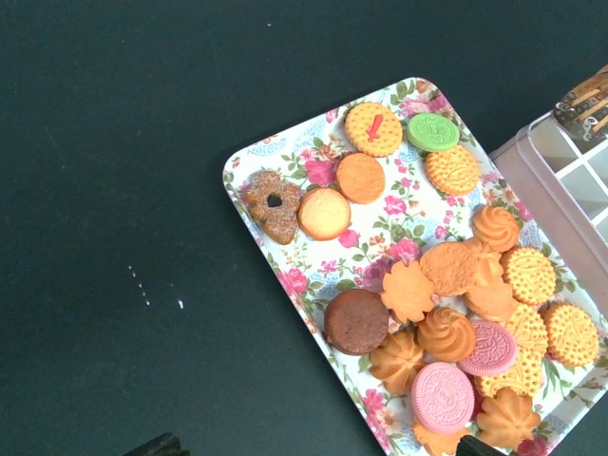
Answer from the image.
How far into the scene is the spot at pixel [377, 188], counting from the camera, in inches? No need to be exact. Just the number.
13

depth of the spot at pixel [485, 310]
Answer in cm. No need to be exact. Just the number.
29

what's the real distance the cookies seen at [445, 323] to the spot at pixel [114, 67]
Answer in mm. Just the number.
309

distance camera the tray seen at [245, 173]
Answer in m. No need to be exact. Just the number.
0.31

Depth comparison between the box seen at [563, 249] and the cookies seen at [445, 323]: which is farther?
box

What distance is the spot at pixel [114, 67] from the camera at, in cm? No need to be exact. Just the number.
32

